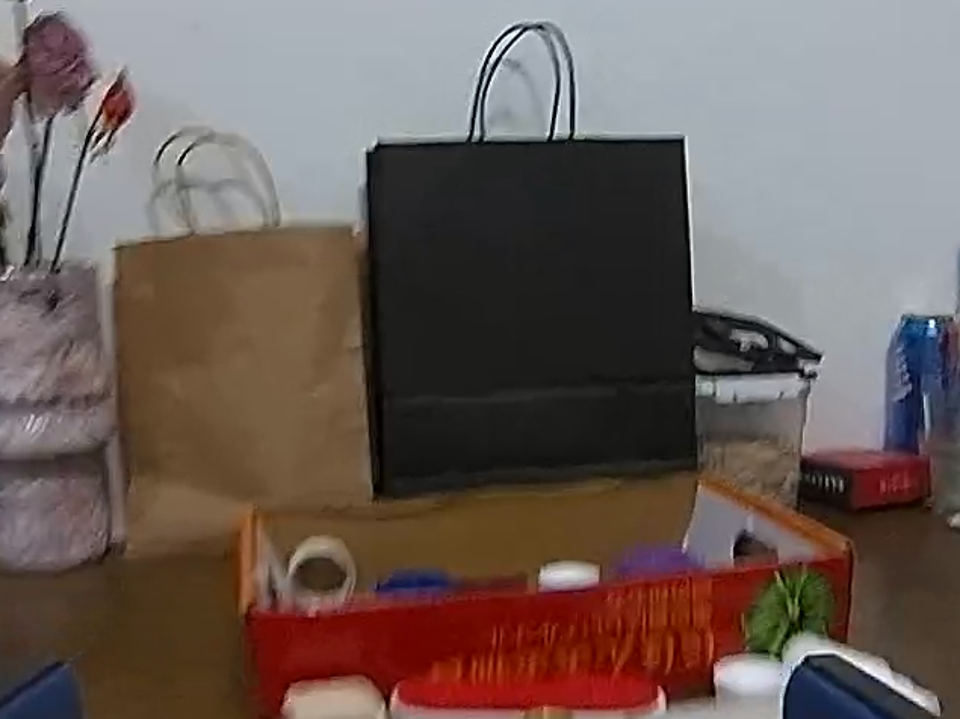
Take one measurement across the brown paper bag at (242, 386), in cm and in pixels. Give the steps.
Physical size ≈ 20.8 cm
Endpoints: (120, 394), (363, 380)
Size in pixels = √((363 − 120)² + (394 − 380)²) = 243 px
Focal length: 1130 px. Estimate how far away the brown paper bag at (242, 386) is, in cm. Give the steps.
Depth = focal length × physical size / size in pixels = 1130 × 20.8 / 243 = 96.7 cm
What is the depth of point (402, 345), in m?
0.885
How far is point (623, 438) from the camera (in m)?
0.906
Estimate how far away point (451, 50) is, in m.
0.968
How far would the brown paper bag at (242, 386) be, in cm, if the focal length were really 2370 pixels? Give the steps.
Depth = focal length × physical size / size in pixels = 2370 × 20.8 / 243 = 202.9 cm
